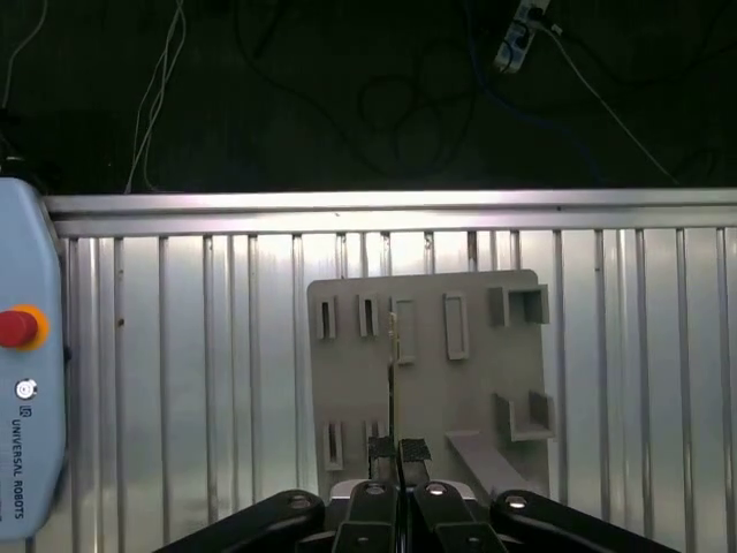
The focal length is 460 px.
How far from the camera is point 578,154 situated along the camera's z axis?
4.152 feet

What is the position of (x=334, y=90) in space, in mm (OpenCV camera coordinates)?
(-88, -529, 1248)

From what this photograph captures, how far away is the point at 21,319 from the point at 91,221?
0.335 feet

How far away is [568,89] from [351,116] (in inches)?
24.17

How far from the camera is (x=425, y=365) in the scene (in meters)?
0.405

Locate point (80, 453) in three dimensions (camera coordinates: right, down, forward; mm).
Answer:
(-253, 150, 399)

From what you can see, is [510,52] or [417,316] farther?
[510,52]

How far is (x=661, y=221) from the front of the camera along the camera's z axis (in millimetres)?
424

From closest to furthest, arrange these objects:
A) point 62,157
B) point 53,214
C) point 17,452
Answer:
point 17,452
point 53,214
point 62,157

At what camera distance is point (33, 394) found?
0.366 meters

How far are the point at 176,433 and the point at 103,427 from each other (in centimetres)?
6.5

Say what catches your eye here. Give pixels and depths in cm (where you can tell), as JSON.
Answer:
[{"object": "red button", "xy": [17, 327], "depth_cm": 34.9}, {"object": "grey fixture plate", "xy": [472, 380], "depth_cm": 40.6}, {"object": "ram", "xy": [393, 346]}]

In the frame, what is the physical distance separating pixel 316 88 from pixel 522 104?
573mm

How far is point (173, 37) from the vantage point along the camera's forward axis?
1246 millimetres

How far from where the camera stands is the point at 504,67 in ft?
4.105

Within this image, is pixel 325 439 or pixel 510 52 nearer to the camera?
pixel 325 439

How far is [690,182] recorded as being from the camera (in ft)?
4.188

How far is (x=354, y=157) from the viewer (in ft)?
4.084
